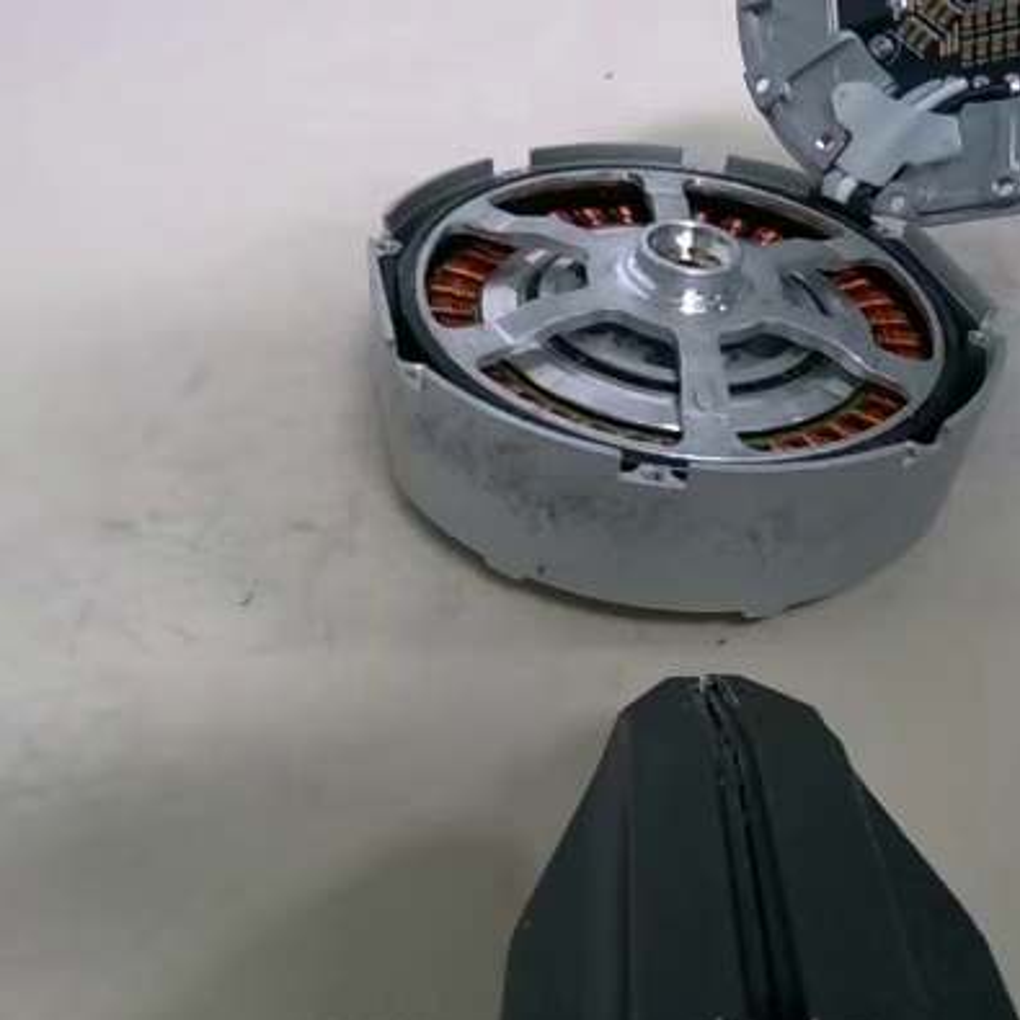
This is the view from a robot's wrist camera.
Q1. What would you say the width of the round motor housing at <677, 388> is? Report lengths in cm. Leave out the unit.
A1. 7.9

Q2. What's the camera depth reading for the lid? Report lengths in cm. Leave out the unit.
A2. 15.9

Q3. The round motor housing at <677, 388> — depth? Report lengths in cm. Leave out the unit.
A3. 13.2

